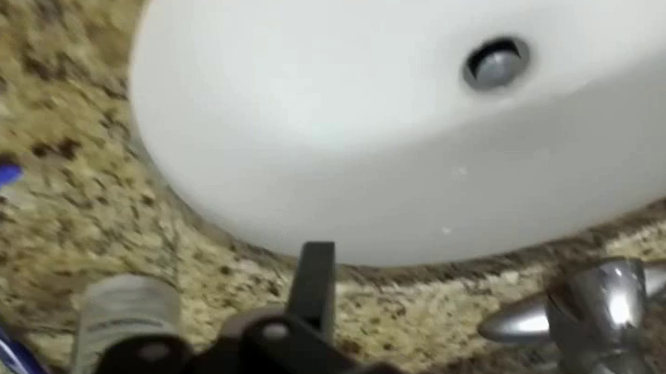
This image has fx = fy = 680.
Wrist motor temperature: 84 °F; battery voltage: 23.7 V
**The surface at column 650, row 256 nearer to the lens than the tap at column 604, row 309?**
nope

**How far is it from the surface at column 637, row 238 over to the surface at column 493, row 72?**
0.200m

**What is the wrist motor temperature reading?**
84 °F

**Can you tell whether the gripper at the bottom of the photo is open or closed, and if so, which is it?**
Can't tell for certain

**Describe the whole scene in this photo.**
A white oval basin is set into a speckled tan and brown stone countertop, with a shiny metal fixture at the lower right. Dark gripper parts reach in from the bottom edge, beside a pale cylindrical container, and bits of blue objects show at the left edge.

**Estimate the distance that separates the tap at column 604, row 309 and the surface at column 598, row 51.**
0.146m

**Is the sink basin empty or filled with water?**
Empty

